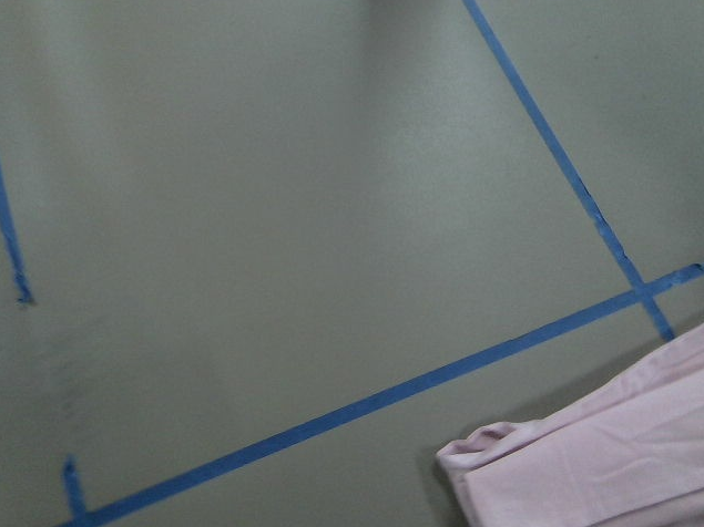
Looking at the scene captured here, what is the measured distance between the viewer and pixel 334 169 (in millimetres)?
386

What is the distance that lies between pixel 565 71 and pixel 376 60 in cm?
15.3

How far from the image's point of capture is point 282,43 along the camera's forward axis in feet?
1.378

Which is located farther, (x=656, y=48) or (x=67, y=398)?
(x=656, y=48)

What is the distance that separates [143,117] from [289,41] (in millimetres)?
132

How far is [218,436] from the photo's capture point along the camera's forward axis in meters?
0.327

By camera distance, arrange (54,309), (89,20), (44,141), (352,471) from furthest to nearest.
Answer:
1. (89,20)
2. (44,141)
3. (54,309)
4. (352,471)

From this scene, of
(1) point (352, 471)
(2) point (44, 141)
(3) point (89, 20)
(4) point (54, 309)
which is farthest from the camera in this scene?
(3) point (89, 20)

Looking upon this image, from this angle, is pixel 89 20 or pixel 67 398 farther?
pixel 89 20

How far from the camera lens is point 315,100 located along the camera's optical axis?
40.4cm

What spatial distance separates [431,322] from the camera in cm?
35.1

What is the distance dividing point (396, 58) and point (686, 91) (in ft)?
0.771

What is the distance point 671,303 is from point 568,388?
98 millimetres

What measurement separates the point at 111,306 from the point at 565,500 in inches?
12.62

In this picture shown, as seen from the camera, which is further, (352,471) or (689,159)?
(689,159)

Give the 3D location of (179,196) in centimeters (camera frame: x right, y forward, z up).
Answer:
(-12.6, 37.7, 4.9)

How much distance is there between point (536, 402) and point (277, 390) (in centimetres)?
16.9

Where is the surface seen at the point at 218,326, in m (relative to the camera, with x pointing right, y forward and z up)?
(-0.090, 0.348, -0.042)

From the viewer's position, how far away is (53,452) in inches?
12.70

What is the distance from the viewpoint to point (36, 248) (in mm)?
363

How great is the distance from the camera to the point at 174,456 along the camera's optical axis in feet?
1.058

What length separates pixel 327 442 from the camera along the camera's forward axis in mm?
326

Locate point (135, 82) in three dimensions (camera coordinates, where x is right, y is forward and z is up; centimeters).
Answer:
(-17.0, 40.7, 14.3)
